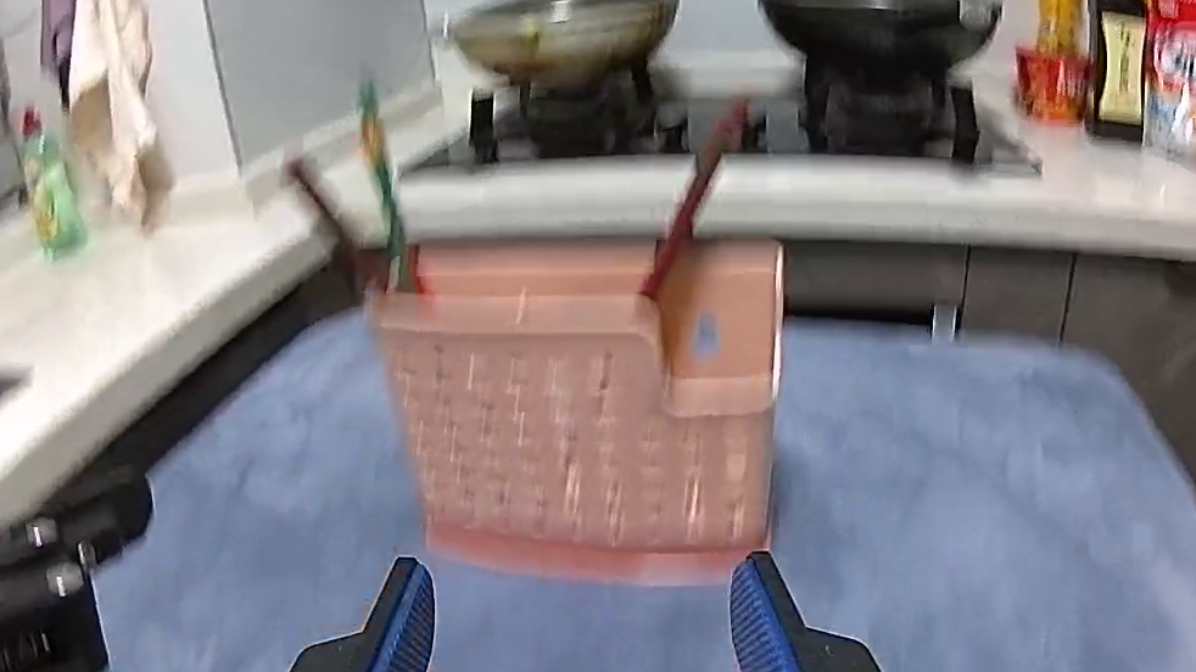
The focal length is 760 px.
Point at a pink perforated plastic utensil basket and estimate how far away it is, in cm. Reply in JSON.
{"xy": [586, 426], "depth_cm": 33.5}
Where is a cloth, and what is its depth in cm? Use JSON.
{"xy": [112, 124], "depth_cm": 78.1}
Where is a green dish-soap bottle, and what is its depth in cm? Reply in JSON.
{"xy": [51, 196], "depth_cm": 87.0}
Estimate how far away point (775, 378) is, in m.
0.32
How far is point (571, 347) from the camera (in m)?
0.31
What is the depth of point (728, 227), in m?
0.72
